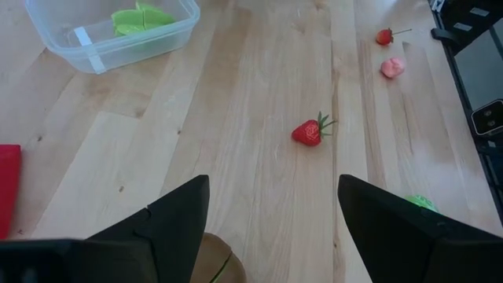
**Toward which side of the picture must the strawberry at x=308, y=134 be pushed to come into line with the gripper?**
Left.

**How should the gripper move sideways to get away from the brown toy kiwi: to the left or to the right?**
Right.

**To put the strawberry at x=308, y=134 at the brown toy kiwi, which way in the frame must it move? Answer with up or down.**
Down.

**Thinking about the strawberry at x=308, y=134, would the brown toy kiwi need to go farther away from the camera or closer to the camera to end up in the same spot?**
Farther.

